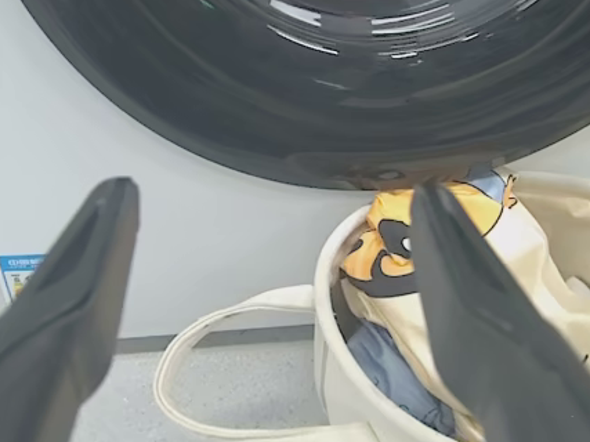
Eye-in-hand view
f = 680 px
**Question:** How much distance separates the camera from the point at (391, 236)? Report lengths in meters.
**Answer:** 0.479 meters

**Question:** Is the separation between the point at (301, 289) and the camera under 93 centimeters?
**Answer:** Yes

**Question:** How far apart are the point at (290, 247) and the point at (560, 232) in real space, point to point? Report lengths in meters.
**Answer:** 0.226 meters

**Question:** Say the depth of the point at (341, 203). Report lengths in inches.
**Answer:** 21.7 inches

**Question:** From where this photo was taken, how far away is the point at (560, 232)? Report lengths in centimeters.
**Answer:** 57.7 centimeters

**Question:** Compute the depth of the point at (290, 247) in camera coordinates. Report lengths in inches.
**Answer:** 22.9 inches

